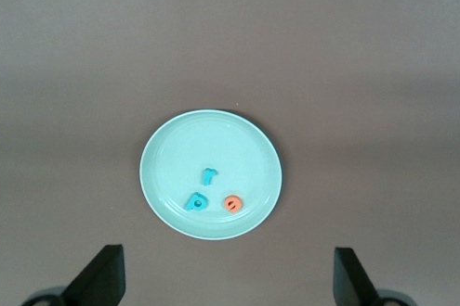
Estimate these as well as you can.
- The blue plate near 211,146 is how far from the camera in inches?
- Along the camera's viewing axis, the blue plate near 211,146 is 19.9 inches out.
- Can I get the width of the blue plate near 211,146 in inches?
- The breadth of the blue plate near 211,146 is about 7.7 inches.
